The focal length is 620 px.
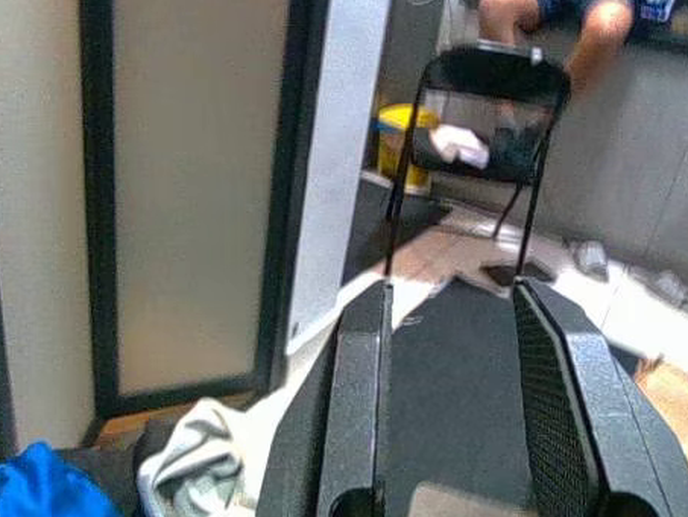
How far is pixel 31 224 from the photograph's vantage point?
2.755 feet

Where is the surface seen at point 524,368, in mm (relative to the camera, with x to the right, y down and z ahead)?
(29, 18, 97)

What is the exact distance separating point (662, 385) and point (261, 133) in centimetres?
86.9

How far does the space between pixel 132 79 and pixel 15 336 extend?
1.261ft

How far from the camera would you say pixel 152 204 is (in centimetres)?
95.0

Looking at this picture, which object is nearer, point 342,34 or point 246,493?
point 246,493

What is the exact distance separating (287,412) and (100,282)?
95.2 centimetres

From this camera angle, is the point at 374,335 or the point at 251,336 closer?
the point at 374,335

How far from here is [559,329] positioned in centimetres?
8.7

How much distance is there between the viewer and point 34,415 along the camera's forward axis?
3.114 ft

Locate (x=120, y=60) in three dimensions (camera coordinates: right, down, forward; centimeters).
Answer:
(-29.9, -26.7, 83.3)

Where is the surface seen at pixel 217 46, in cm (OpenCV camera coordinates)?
(-18.3, -30.8, 88.9)

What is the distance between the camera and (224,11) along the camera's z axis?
0.872 metres

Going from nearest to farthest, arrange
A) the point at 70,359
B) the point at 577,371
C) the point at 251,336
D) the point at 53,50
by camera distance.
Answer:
the point at 577,371
the point at 53,50
the point at 70,359
the point at 251,336

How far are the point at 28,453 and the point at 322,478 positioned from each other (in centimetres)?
40.4

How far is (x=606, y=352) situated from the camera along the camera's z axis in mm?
83

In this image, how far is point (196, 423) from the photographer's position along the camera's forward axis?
43.7cm

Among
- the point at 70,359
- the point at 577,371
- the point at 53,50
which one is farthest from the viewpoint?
the point at 70,359

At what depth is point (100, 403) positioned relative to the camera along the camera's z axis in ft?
3.486

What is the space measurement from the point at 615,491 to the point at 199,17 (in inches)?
35.56

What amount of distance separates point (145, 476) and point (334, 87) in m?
0.796

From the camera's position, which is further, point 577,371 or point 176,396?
point 176,396

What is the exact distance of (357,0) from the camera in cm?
101.3
